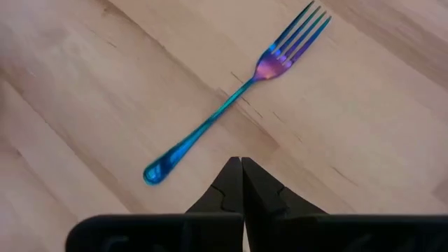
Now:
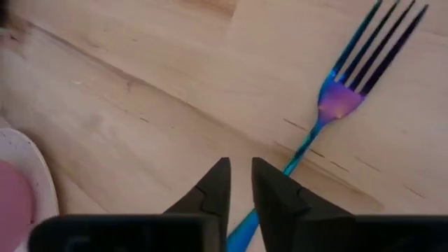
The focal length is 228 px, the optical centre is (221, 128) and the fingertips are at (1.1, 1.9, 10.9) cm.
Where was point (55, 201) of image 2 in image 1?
out of view
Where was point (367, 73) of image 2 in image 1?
[292, 52]
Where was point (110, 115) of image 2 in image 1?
[77, 33]
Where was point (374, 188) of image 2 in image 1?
[276, 133]
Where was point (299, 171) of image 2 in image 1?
[231, 111]
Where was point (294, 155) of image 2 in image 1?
[230, 99]
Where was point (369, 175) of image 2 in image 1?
[276, 123]
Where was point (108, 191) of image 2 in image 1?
[53, 103]
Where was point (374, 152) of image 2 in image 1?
[283, 108]
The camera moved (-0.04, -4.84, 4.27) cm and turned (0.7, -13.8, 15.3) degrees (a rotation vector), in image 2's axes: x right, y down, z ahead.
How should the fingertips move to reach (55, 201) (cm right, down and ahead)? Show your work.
Same point in image 1: out of view, so can't triangulate
Estimated depth ≈ 25.8 cm
Right of the camera ≈ -19.1 cm
Down from the camera ≈ 8.3 cm
From the fingertips = (right, down, depth) - fingertips = (-19.1, 8.3, 25.8) - (1.1, 1.9, 10.9) = (-20.2, 6.4, 14.9) cm
Between the fingers? no
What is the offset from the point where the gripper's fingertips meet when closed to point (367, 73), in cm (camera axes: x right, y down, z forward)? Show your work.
Same point in image 1: (292, 52)
Lens distortion: small
Without the rotation = (292, 52) rotated by (-0.7, 13.8, -15.3) degrees = (331, 22)
Shift in y = 22 - 73 = -51 px
Pixels from centre = 22 - 128 = -106 px
Depth = (focal length · move down - pixels from centre · move ahead) / shift = (228 · (-4.84) - (-106) · 4.27) / (-51) = (-1103.52 - (-452.62)) / (-51) = -650.9 / (-51) = 12.8 cm
Right of the camera = (x - centre x) · depth / focal length = (367 - 221) · 12.8 / 228 = 8.2 cm
Down from the camera = (y - centre y) · depth / focal length = (73 - 128) · 12.8 / 228 = -3.1 cm
From the fingertips = (right, down, depth) - fingertips = (8.2, -3.1, 12.8) - (1.1, 1.9, 10.9) = (7.1, -5.0, 1.9) cm
Between the fingers? no
